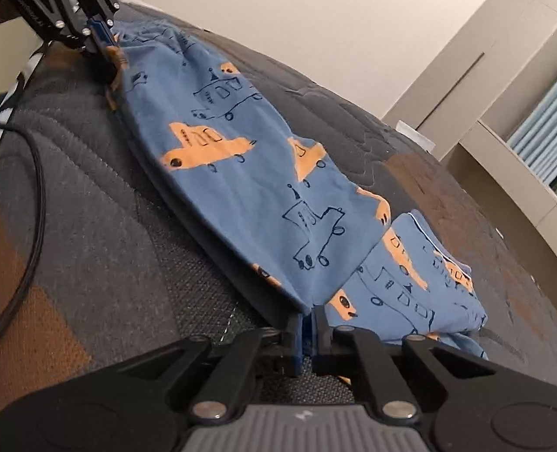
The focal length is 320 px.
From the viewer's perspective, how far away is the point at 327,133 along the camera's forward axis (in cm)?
46.4

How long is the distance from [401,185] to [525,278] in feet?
2.255

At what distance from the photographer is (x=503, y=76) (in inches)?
55.99

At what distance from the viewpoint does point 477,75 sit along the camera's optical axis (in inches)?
60.78

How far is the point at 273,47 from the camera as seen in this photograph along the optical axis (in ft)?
4.774

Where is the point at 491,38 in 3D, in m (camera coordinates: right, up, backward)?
(1.299, 1.215, -1.451)

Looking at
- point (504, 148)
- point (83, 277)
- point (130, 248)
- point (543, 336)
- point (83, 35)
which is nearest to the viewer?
point (83, 277)

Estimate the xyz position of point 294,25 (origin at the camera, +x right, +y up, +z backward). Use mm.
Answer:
(60, 1000, -1392)

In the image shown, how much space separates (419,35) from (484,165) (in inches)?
35.34

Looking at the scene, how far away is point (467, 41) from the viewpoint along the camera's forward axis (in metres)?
1.577

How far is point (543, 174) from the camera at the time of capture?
1.568 metres

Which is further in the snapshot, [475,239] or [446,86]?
[446,86]

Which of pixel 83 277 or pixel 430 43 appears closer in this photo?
pixel 83 277

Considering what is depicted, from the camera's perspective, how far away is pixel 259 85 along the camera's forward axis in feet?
1.474

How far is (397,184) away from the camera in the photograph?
19.93 inches

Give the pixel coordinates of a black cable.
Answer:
(41, 215)

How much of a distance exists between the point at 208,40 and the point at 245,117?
13.95 inches

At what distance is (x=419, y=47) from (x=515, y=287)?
1.708m
